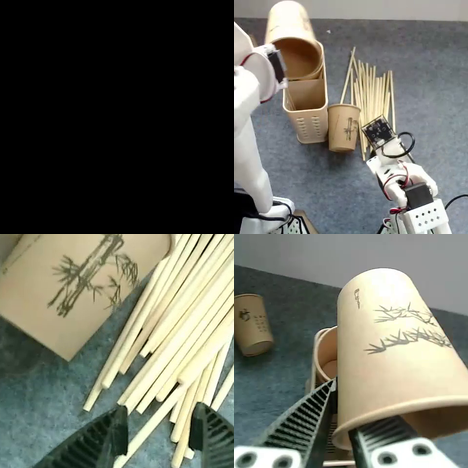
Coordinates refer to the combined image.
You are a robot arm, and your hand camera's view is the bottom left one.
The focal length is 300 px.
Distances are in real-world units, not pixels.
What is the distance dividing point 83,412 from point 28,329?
0.068 metres

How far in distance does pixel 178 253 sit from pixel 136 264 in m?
0.074

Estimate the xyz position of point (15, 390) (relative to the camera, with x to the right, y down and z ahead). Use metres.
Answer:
(-0.059, 0.023, 0.186)

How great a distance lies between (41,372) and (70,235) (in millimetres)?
85

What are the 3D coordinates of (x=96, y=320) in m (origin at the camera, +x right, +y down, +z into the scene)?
(-0.010, -0.016, 0.159)

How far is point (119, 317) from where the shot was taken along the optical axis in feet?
0.672

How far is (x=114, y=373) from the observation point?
18.5 cm

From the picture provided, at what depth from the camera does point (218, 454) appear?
0.093m

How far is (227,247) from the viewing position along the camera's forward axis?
0.723 ft

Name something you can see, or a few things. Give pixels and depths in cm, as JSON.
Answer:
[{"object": "standing cup", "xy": [74, 266], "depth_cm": 14.2}, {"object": "chopsticks", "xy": [209, 306], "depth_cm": 20.7}]

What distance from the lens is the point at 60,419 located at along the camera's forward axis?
7.23 inches

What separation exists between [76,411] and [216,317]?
4.38 inches

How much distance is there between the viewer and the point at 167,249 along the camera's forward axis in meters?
0.170

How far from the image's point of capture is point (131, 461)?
0.180m

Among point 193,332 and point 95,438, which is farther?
point 193,332

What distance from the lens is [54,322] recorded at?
0.469ft

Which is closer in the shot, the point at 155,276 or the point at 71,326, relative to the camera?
the point at 71,326

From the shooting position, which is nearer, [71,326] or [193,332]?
[71,326]
